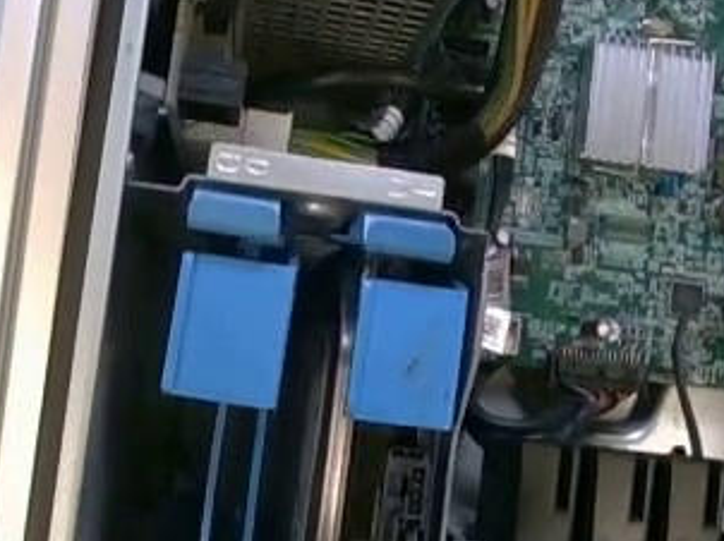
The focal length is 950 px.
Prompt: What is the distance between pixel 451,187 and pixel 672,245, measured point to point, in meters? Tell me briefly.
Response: That's roughly 0.102 m.

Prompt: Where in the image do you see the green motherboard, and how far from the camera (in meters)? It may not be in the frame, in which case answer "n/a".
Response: 713,214, 0.328 m

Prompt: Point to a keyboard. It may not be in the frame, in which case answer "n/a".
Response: n/a

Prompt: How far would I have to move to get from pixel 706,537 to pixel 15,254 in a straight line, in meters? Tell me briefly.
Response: approx 0.234 m

